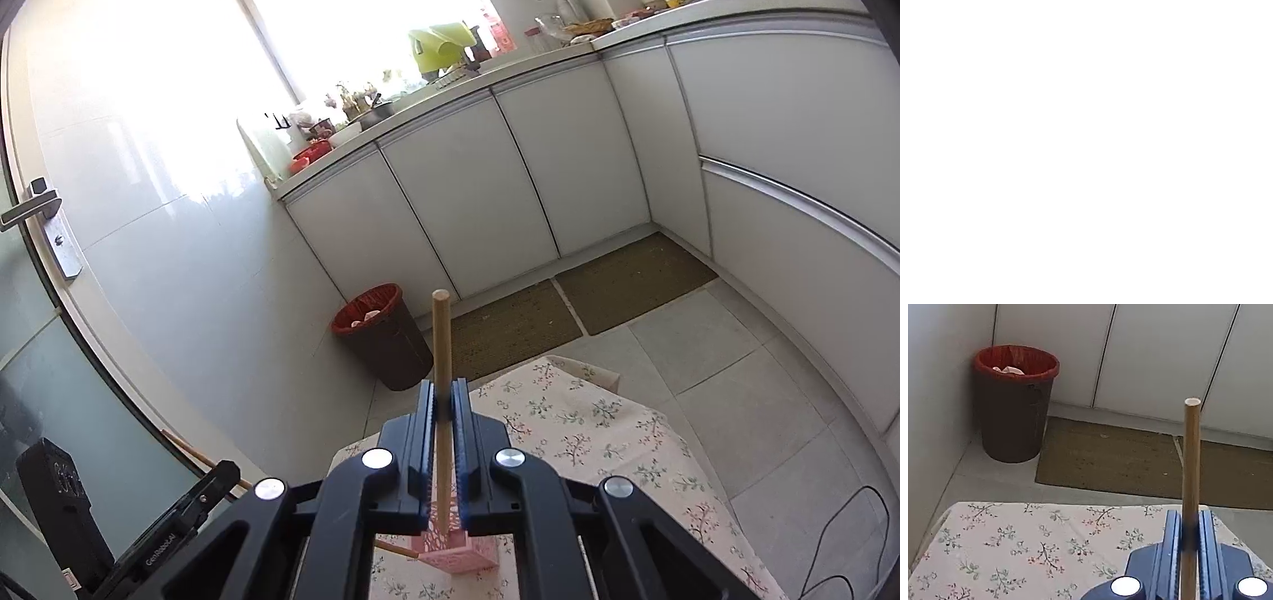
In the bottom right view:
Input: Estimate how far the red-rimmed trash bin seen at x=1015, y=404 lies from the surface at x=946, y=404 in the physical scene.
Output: 20.0 centimetres
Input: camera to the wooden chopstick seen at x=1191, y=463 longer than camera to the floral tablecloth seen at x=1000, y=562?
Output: nope
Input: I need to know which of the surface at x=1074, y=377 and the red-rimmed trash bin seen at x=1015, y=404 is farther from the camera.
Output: the surface at x=1074, y=377
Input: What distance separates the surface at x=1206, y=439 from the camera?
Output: 131.7 centimetres
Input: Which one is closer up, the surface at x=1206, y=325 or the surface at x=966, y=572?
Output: the surface at x=966, y=572
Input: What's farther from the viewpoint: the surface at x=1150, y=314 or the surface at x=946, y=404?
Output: the surface at x=1150, y=314
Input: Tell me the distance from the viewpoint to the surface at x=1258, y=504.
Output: 104.4 centimetres
